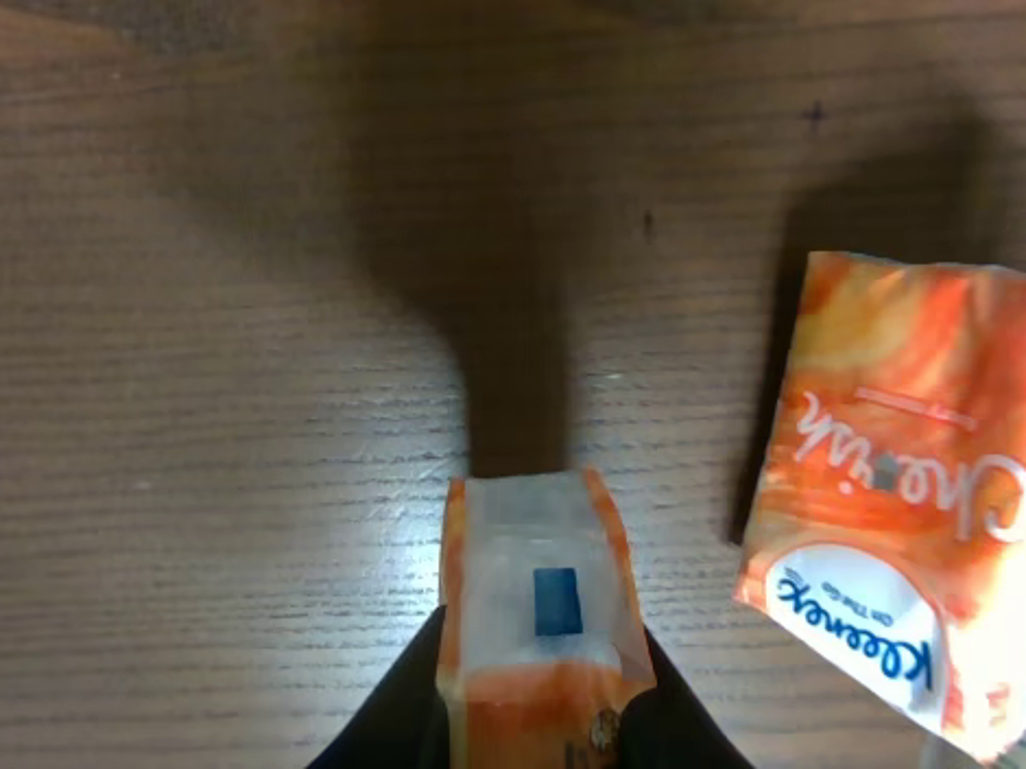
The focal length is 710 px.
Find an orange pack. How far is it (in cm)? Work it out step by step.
Location: (970, 381)
Opposite edges: (854, 677), (1005, 269)
Size in pixels = sqrt((1005 - 854)^2 + (677 - 269)^2) = 435 px
True size ≈ 7.1 cm
Distance = focal length * true size / size in pixels = 710 * 7.1 / 435 = 11.6 cm
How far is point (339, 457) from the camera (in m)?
0.149
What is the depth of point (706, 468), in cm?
15.4
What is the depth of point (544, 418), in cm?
14.9
